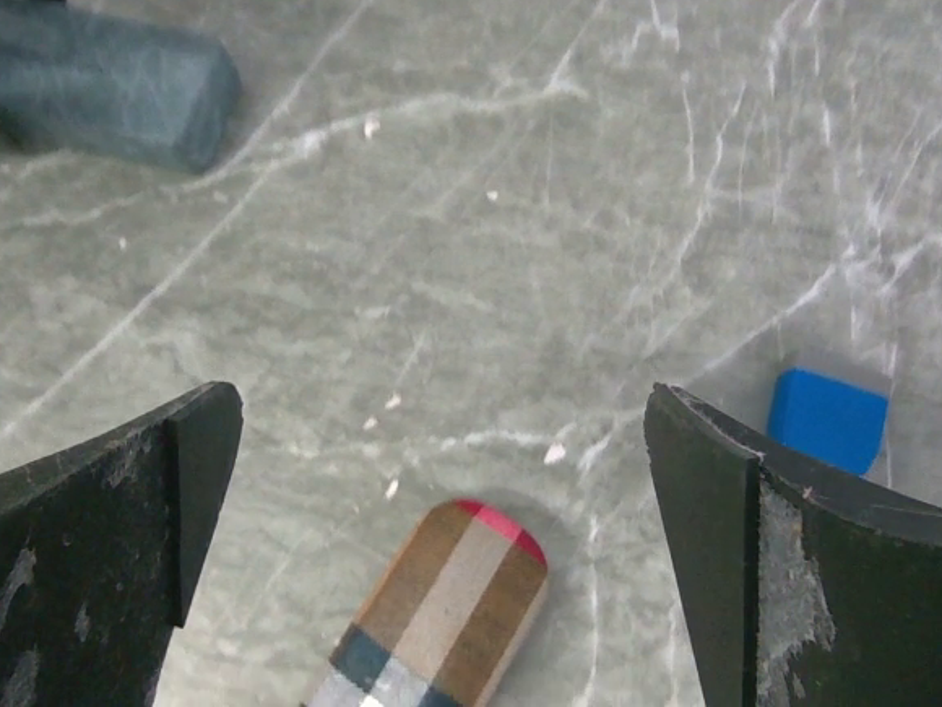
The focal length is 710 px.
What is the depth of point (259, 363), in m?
0.339
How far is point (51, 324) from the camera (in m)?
0.348
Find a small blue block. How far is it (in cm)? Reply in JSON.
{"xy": [827, 421], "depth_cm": 30.2}
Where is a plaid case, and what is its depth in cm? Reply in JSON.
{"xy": [429, 642], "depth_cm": 26.3}
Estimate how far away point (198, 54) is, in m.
0.354
